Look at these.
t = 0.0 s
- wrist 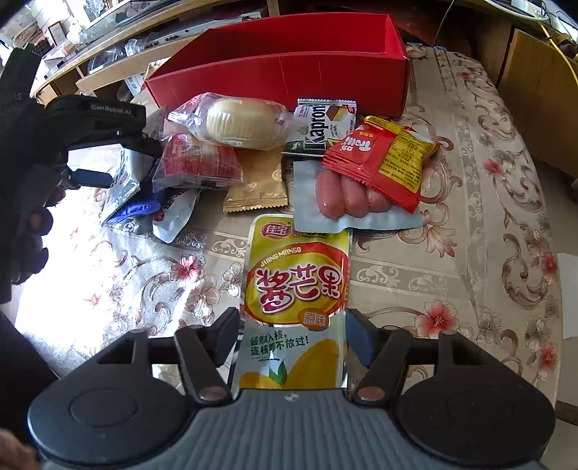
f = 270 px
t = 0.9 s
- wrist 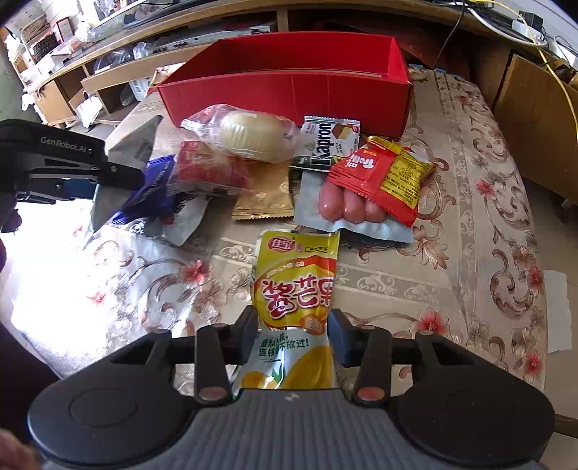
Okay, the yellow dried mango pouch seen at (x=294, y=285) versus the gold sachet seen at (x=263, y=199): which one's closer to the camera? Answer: yellow dried mango pouch
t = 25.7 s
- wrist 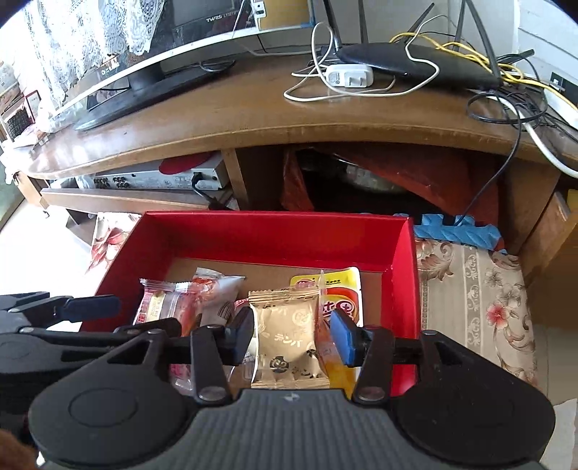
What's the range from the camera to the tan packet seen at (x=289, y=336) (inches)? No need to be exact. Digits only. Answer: 7
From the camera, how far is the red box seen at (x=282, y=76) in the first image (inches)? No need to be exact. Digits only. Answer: 9
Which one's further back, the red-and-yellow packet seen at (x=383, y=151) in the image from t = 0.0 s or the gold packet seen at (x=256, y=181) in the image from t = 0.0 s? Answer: gold packet
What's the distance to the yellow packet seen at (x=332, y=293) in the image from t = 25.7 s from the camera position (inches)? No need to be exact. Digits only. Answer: 10
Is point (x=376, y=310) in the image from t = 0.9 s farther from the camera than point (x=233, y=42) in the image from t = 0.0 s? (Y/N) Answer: N
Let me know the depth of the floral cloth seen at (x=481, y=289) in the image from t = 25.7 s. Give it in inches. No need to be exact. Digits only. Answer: 9
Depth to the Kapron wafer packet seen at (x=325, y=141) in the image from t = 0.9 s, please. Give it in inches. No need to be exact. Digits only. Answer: 9
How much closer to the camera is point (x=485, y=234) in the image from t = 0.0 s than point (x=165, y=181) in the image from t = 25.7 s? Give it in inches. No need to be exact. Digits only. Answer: 7
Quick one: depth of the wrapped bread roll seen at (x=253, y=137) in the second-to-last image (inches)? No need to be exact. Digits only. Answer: 8
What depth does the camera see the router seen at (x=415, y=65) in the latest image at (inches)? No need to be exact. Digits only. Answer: 10
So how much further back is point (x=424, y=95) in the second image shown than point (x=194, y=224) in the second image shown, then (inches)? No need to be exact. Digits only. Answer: 4
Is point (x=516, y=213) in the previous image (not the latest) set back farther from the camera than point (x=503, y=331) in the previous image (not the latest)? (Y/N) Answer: Y
